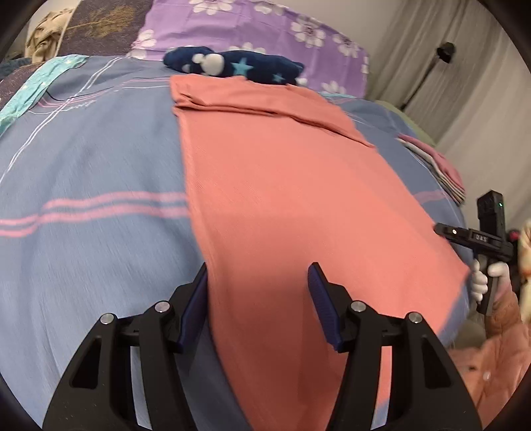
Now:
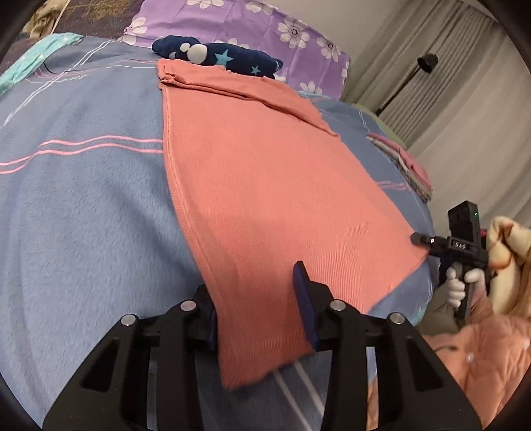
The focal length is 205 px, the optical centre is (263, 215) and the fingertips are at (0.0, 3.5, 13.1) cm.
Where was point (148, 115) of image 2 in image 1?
[165, 155]
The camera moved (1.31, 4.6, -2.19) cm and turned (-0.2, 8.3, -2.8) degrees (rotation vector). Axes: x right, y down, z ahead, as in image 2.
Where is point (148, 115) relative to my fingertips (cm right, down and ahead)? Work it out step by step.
Same point in image 1: (165, 155)
Lens distortion: too large to triangulate
Depth by eye ≈ 16.9 cm
Right of the camera ≈ -11.9 cm
Down from the camera ≈ -10.4 cm
Offset = (right, down, depth) − fingertips = (-11.9, -10.4, 16.9) − (0.0, 3.5, 13.1) = (-11.9, -13.9, 3.8) cm
Between the fingers? no
